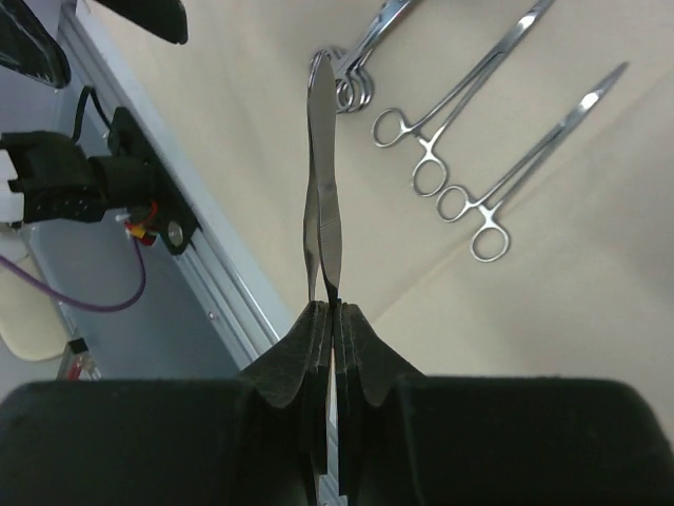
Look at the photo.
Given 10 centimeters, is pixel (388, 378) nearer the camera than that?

yep

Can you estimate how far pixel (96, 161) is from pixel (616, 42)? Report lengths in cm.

47.2 centimeters

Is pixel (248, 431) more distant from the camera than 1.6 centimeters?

yep

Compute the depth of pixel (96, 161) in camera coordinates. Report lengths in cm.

45.1 centimeters

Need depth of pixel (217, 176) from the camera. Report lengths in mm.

424 millimeters

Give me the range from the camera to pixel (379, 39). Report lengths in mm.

281 millimeters

